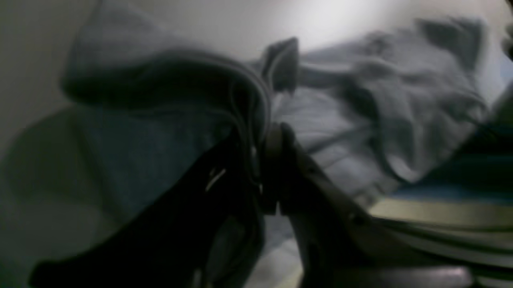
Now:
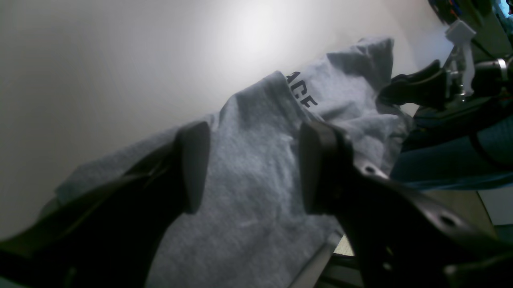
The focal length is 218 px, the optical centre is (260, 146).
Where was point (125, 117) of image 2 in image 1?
[223, 29]
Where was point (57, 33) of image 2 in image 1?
out of view
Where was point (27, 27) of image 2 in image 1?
out of view
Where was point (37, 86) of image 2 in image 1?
out of view
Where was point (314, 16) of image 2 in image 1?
out of view
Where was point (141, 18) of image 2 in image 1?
out of view
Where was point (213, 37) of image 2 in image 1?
out of view
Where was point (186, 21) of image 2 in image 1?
out of view
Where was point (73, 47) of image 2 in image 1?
out of view
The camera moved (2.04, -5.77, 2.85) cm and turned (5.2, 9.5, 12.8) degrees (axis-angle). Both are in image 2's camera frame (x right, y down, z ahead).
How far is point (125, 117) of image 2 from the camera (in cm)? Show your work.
In image 1: (223, 29)
Lens distortion: small
Without the rotation = (223, 29) rotated by (-5.2, -9.5, -12.8) degrees = (163, 63)
Parallax in y = 63 - 117 = -54 px
Pixels from centre = 63 - 146 = -83 px
Depth = (focal length * move down - pixels from centre * move ahead) / parallax = (218 * (-5.77) - (-83) * 2.85) / (-54) = (-1257.86 - (-236.55)) / (-54) = -1021.31 / (-54) = 18.9 cm
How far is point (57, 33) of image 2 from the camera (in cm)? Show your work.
In image 1: out of view, so can't triangulate
Depth ≈ 18.0 cm
